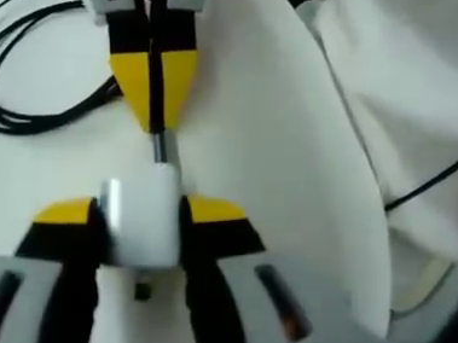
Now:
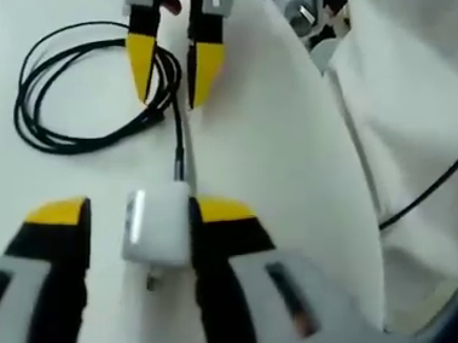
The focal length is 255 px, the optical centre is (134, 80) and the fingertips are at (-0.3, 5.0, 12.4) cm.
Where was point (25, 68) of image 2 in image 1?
out of view
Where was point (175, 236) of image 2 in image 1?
[163, 236]
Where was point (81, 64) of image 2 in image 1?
[37, 31]
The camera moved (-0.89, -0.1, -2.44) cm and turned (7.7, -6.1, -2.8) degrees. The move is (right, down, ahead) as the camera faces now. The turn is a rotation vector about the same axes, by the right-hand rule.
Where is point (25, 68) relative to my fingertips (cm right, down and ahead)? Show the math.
Match in image 1: out of view, so can't triangulate
Depth by eye ≈ 29.6 cm
Right of the camera ≈ -13.5 cm
Down from the camera ≈ -1.5 cm
Offset = (right, down, depth) - fingertips = (-13.5, -1.5, 29.6) - (-0.3, 5.0, 12.4) = (-13.2, -6.5, 17.2) cm
Is that point where the fingertips would close? no
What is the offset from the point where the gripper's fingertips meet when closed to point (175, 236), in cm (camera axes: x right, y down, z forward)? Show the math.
Match in image 1: (163, 236)
Lens distortion: noticeable, but triangulation still works here
With the camera's turn undone = (163, 236) rotated by (-7.7, 6.1, 2.8) degrees = (186, 293)
Shift in y = 293 - 236 = 57 px
Pixels from centre = 293 - 80 = 213 px
Depth = (focal length × move down - pixels from centre × move ahead) / shift = (255 × (-0.1) - 213 × (-2.44)) / 57 = (-25.5 - (-519.72)) / 57 = 494.22 / 57 = 8.7 cm
Right of the camera ≈ 1.6 cm
Down from the camera ≈ 6.2 cm
Offset = (right, down, depth) - fingertips = (1.6, 6.2, 8.7) - (-0.3, 5.0, 12.4) = (1.9, 1.2, -3.7) cm
Is that point where the fingertips would close? maybe
